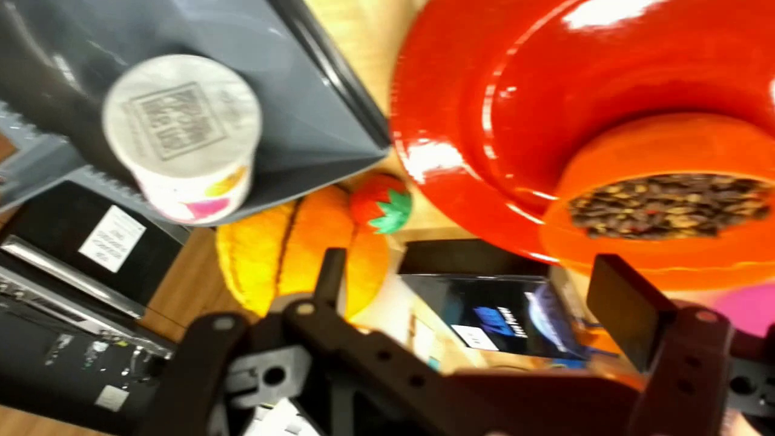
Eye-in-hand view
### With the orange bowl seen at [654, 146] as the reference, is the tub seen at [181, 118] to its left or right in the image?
left

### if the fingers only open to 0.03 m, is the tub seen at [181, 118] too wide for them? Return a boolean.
true

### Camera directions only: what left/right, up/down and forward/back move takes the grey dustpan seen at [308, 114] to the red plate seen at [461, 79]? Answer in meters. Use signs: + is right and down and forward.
0.088, -0.003, -0.065

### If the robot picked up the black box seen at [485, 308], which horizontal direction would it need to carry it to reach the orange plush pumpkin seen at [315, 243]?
left

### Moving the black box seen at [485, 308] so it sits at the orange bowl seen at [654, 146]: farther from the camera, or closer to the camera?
closer

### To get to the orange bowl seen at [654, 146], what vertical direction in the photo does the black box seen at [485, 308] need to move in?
up

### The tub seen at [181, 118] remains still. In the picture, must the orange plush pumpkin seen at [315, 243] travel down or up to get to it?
up

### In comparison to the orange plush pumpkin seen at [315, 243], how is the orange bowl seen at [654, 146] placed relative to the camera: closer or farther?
closer

